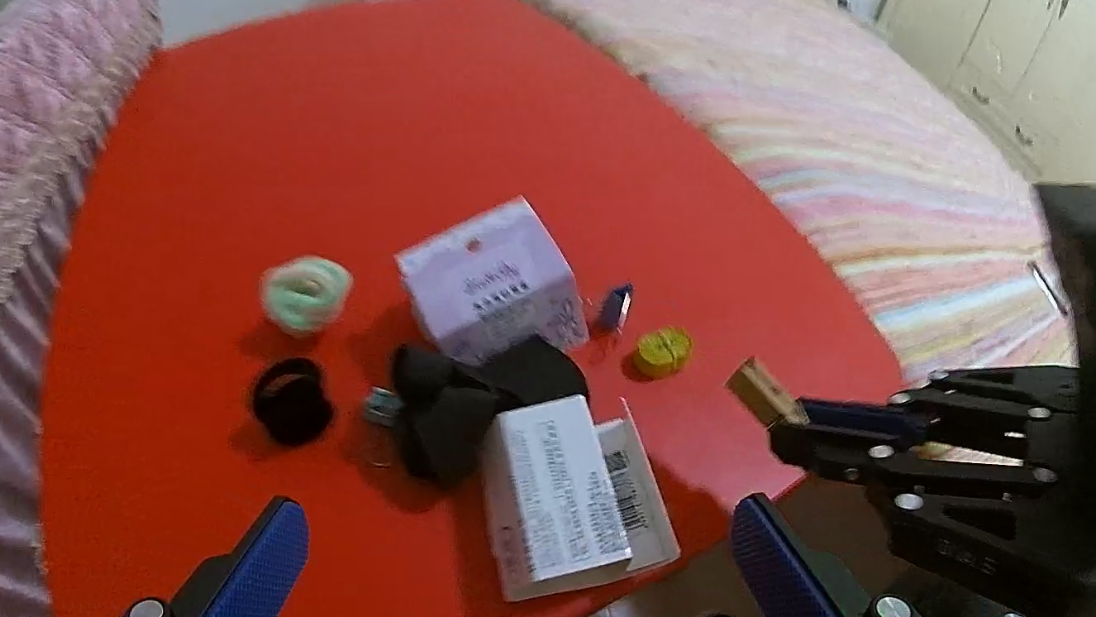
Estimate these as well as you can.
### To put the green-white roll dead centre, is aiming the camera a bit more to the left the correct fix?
Yes

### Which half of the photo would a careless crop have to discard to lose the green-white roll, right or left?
Left

